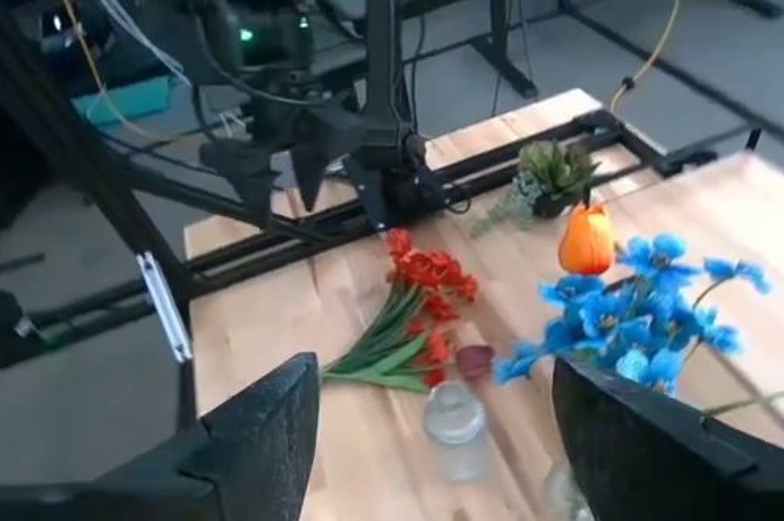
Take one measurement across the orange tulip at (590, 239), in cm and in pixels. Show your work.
Real span ≈ 2.8 cm
Endpoints: (563, 239), (612, 239)
Span in pixels = 612 - 563 = 49 px
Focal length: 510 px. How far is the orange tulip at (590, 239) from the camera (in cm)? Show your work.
Distance from the camera = focal length * real span / span in pixels = 510 * 2.8 / 49 = 29.1 cm
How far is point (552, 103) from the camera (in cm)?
94.6
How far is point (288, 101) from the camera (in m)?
0.46
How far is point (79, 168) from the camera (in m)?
0.60
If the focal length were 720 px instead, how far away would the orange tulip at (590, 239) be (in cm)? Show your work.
Distance from the camera = focal length * real span / span in pixels = 720 * 2.8 / 49 = 41.1 cm
